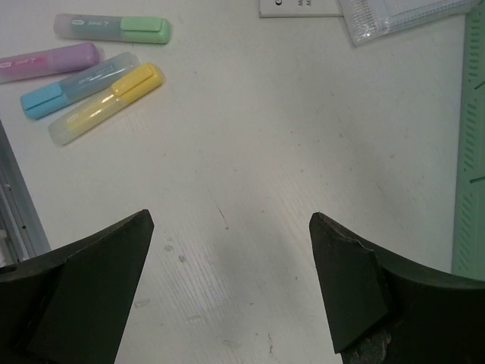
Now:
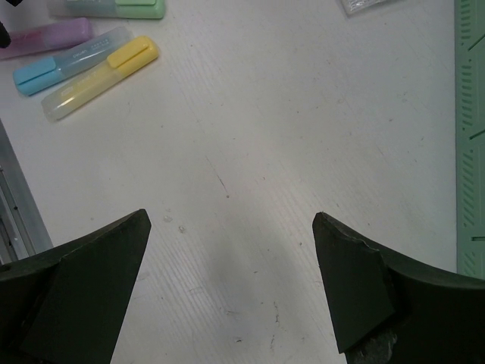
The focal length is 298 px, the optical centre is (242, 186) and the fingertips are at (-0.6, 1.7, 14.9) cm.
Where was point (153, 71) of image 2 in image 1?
[156, 98]
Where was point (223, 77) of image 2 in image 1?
[226, 107]
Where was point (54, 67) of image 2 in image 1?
[60, 92]
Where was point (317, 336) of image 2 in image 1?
out of view
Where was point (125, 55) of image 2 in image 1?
[130, 83]
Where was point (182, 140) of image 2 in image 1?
[184, 170]
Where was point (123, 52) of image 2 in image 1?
[128, 80]
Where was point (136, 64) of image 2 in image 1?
[141, 92]
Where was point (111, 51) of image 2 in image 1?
[115, 78]
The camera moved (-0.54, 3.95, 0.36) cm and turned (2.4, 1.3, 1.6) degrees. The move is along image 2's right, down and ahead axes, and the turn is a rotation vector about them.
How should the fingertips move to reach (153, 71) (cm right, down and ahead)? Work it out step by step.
Match in image 1: (156, 98)
Lens distortion: small
Without the rotation = (156, 98) rotated by (-2.4, -1.3, -1.6) degrees = (147, 113)
Disparity in y = 113 - 71 = 42 px
Pixels from centre = 113 - 186 = -73 px
Depth = (focal length * move down - pixels from centre * move ahead) / disparity = (298 * 3.95 - (-73) * 0.36) / 42 = (1177.1 - (-26.28)) / 42 = 1203.38 / 42 = 28.7 cm
Right of the camera = (x - centre x) * depth / focal length = (153 - 242) * 28.7 / 298 = -8.6 cm
Down from the camera = (y - centre y) * depth / focal length = (71 - 186) * 28.7 / 298 = -11.1 cm
From the fingertips = (right, down, depth) - fingertips = (-8.6, -11.1, 28.7) - (-0.6, 1.7, 14.9) = (-8.0, -12.8, 13.8) cm
Between the fingers? no
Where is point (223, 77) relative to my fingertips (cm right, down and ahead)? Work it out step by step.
Match in image 1: (226, 107)
Lens distortion: small
Without the rotation = (226, 107) rotated by (-2.4, -1.3, -1.6) degrees = (217, 121)
Disparity in y = 121 - 77 = 44 px
Pixels from centre = 121 - 186 = -65 px
Depth = (focal length * move down - pixels from centre * move ahead) / disparity = (298 * 3.95 - (-65) * 0.36) / 44 = (1177.1 - (-23.4)) / 44 = 1200.5 / 44 = 27.3 cm
Right of the camera = (x - centre x) * depth / focal length = (223 - 242) * 27.3 / 298 = -1.7 cm
Down from the camera = (y - centre y) * depth / focal length = (77 - 186) * 27.3 / 298 = -10.0 cm
From the fingertips = (right, down, depth) - fingertips = (-1.7, -10.0, 27.3) - (-0.6, 1.7, 14.9) = (-1.1, -11.7, 12.4) cm
Between the fingers? no
